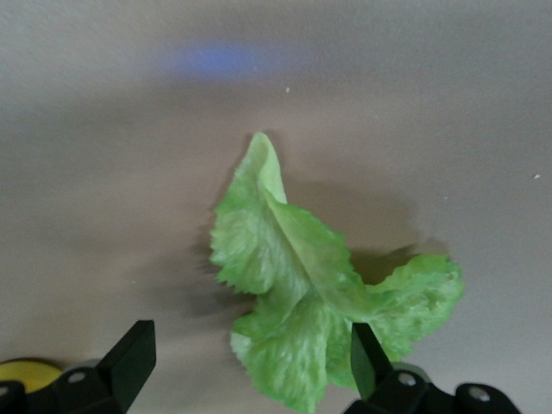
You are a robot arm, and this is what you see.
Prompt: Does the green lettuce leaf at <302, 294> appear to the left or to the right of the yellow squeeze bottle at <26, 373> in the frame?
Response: right

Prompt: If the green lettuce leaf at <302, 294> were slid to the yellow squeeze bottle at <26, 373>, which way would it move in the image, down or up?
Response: down

